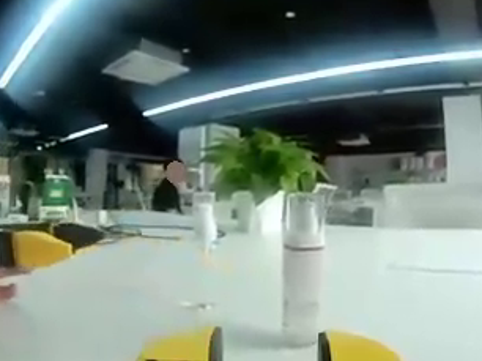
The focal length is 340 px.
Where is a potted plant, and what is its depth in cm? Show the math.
Pixel: (262, 166)
Opposite edges: (231, 196), (306, 149)
Apparent size = √((306 - 231)² + (196 - 149)²) = 89 px
True size ≈ 26.0 cm
Depth = focal length · true size / apparent size = 340 · 26.0 / 89 = 99.3 cm
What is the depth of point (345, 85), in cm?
464.0
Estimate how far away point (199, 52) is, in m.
3.774
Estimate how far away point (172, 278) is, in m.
0.439
